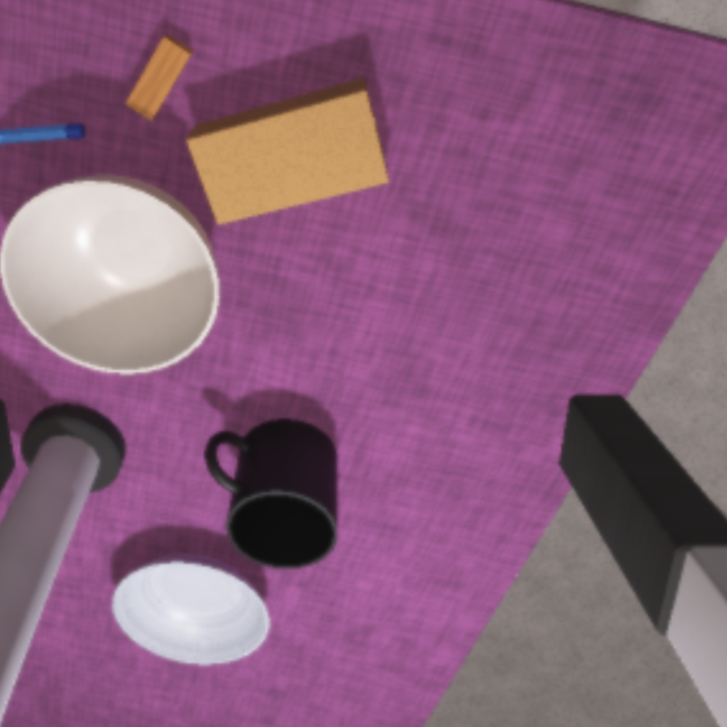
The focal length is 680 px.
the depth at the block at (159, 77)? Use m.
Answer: about 0.396 m
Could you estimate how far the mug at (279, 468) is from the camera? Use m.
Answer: about 0.543 m
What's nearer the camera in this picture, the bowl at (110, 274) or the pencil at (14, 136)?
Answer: the pencil
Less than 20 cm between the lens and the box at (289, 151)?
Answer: nope
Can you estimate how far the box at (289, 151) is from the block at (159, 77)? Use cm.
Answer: about 9.7 cm
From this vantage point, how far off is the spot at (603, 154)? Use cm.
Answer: about 45.4 cm
